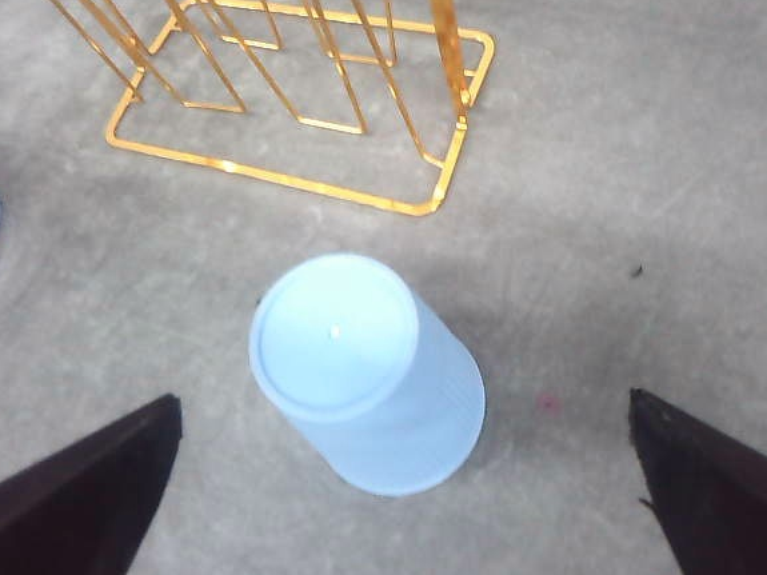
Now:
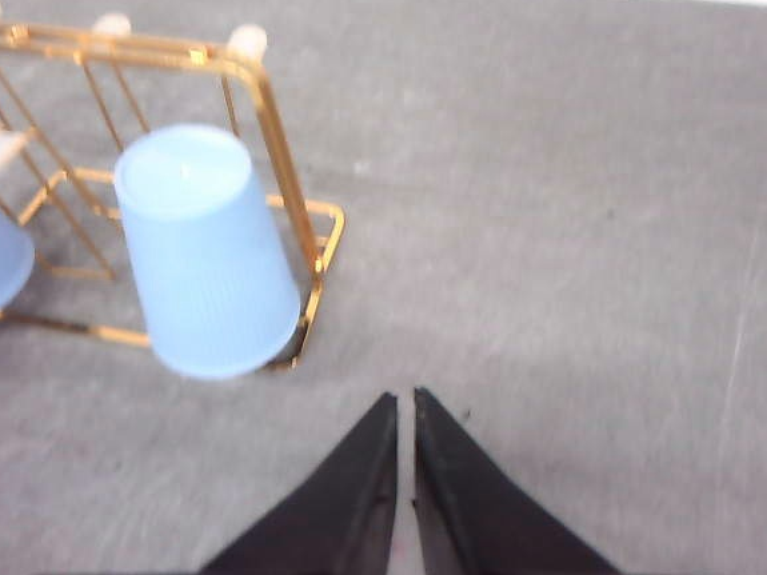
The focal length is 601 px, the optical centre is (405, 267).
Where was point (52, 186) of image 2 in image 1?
[182, 11]
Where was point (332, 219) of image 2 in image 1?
[481, 46]
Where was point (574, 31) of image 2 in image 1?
out of view
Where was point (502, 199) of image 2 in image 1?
[695, 15]
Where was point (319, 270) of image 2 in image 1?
[465, 102]
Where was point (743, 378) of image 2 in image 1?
out of view
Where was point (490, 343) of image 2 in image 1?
[670, 191]
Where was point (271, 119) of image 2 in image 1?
out of view
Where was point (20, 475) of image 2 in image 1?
[166, 305]
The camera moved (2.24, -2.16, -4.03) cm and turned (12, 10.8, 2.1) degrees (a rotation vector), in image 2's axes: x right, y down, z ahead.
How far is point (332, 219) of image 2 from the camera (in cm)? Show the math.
In image 1: (481, 46)
Lens distortion: small
With the camera's turn undone = (481, 46) rotated by (-12, -10.8, -2.1) degrees = (360, 181)
Shift in y = 181 − 219 = -38 px
Pixels from centre = 181 − 267 = -86 px
Depth = (focal length × move down − pixels from centre × move ahead) / shift = (601 × (-2.16) − (-86) × (-4.03)) / (-38) = (-1298.16 − 346.58) / (-38) = -1644.74 / (-38) = 43.3 cm
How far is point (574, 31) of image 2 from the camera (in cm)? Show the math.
In image 1: out of view, so can't triangulate
Depth by eye ≈ 55.5 cm
